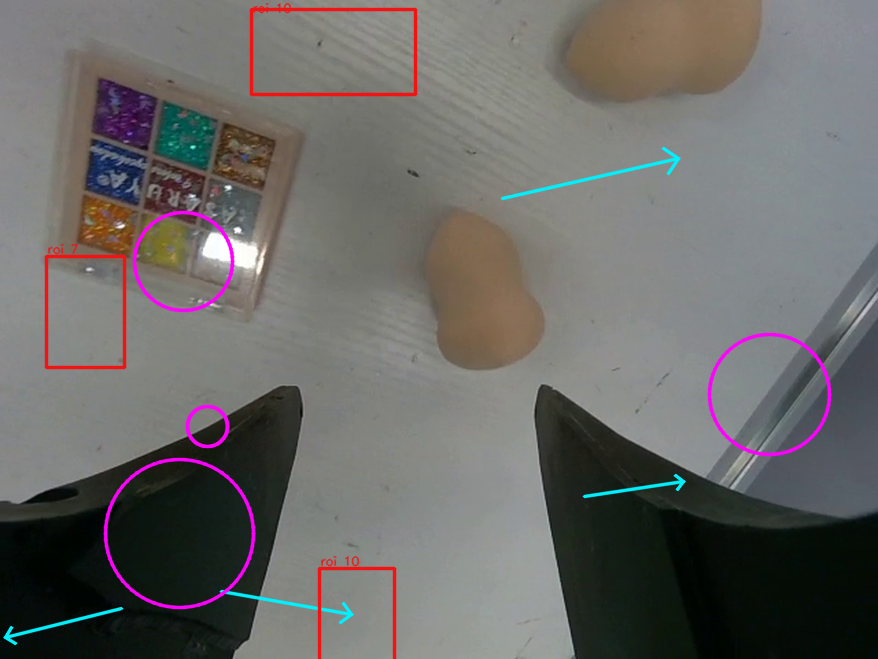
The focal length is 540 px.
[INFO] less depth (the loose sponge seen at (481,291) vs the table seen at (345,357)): the loose sponge
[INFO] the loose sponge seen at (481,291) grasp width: 3.7 cm
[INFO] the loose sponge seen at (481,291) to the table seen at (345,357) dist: 6.8 cm
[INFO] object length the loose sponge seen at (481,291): 5.6 cm
